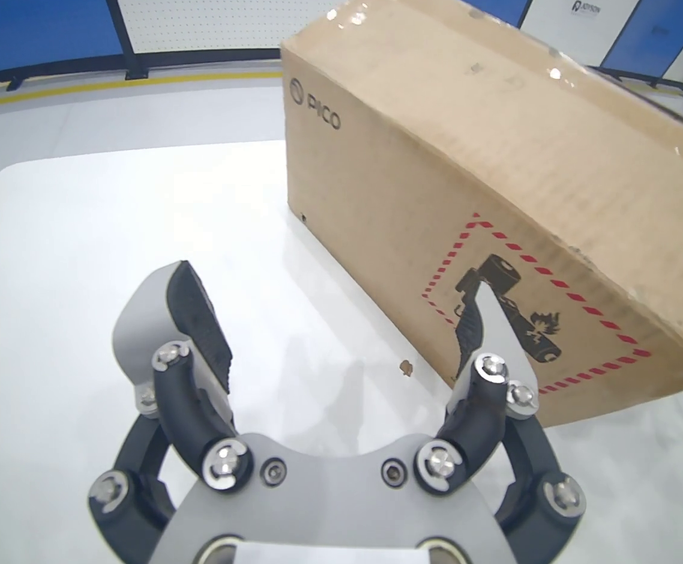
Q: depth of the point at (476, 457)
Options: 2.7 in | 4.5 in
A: 2.7 in
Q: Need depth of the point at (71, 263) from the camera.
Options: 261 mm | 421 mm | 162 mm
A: 261 mm
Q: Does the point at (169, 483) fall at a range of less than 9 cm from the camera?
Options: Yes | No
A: No
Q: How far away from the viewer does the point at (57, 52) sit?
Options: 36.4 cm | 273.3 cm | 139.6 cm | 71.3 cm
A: 139.6 cm
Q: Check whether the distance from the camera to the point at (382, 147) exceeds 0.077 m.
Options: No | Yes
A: Yes
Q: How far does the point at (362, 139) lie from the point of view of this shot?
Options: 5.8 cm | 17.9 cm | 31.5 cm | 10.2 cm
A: 17.9 cm
